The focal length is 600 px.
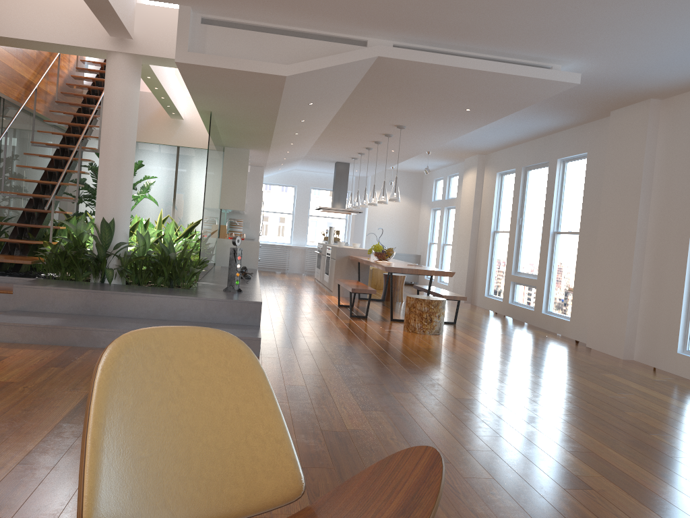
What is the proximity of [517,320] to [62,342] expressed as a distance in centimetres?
650

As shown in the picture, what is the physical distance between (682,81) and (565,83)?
1169mm

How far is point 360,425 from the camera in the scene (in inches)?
129

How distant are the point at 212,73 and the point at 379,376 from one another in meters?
2.80

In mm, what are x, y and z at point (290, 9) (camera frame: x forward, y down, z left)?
(4546, -1899, 418)

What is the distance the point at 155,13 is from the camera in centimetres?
570

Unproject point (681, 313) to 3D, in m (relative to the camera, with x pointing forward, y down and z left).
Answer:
(5.63, 0.52, -3.17)

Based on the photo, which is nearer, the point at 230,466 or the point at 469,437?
the point at 230,466

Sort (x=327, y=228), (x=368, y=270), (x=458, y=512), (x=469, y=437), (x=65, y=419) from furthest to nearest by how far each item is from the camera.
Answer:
1. (x=327, y=228)
2. (x=368, y=270)
3. (x=469, y=437)
4. (x=65, y=419)
5. (x=458, y=512)

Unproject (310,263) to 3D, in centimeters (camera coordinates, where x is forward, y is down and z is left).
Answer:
(1491, 11, 85)

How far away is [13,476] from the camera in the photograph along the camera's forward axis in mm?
2284

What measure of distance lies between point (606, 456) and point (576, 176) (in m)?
5.49

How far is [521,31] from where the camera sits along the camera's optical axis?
15.0 feet

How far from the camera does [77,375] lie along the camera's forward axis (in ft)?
12.4

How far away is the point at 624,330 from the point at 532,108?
2717mm

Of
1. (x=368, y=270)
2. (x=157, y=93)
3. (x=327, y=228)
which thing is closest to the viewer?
(x=157, y=93)

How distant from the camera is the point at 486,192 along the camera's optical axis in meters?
10.6

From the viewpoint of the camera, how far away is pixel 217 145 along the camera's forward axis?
8039 mm

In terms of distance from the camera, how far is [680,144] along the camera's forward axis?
229 inches

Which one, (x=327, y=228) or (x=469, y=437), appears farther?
(x=327, y=228)

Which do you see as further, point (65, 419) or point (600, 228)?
point (600, 228)

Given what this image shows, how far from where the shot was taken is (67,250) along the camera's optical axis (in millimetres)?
5910

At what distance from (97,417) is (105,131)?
16.2 feet
